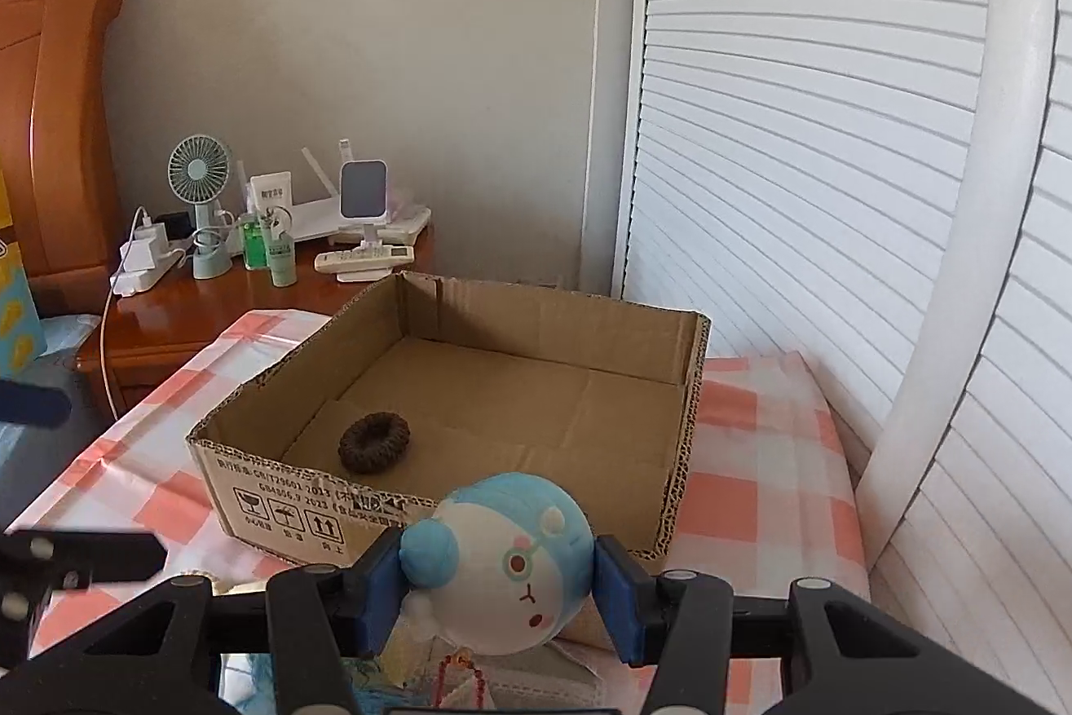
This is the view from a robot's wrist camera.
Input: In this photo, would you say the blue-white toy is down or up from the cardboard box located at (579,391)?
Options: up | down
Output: down
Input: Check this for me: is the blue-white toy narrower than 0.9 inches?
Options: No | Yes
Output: No
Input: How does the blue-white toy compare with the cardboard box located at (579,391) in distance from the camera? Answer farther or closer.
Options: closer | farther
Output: closer
